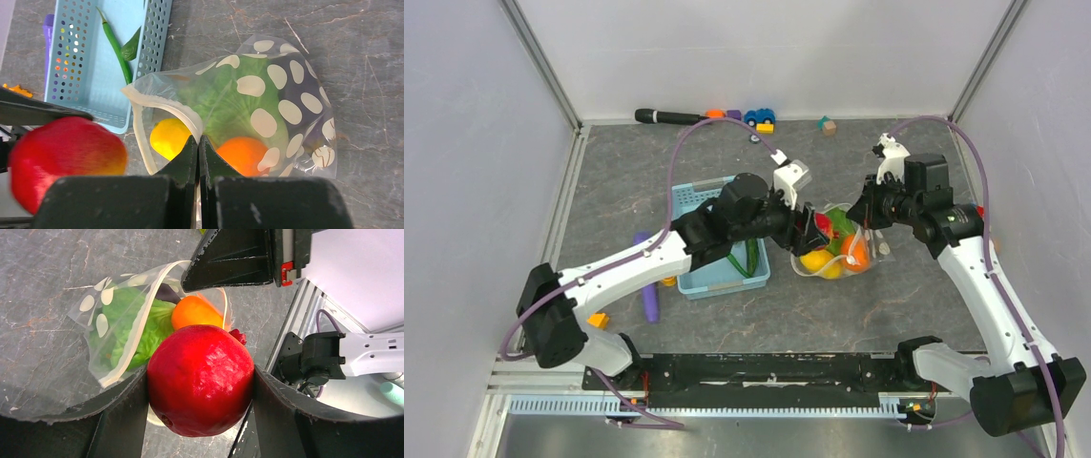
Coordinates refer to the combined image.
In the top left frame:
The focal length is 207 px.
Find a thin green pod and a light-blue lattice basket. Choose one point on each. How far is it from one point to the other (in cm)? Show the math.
Thin green pod: pixel (114, 47), depth ≈ 42.4 cm
Light-blue lattice basket: pixel (90, 62), depth ≈ 46.6 cm
Offset in the image plane ≈ 7.4 cm
Depth offset = 46.6 - 42.4 = 4.2 cm
Straight-line distance = sqrt(offset in the image plane^2 + depth offset^2) = sqrt(7.4^2 + 4.2^2) = 8.5 cm
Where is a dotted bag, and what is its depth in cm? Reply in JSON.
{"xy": [286, 95], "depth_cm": 22.3}
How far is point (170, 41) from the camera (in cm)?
39.8
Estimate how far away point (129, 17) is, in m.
0.43
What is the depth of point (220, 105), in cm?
17.4
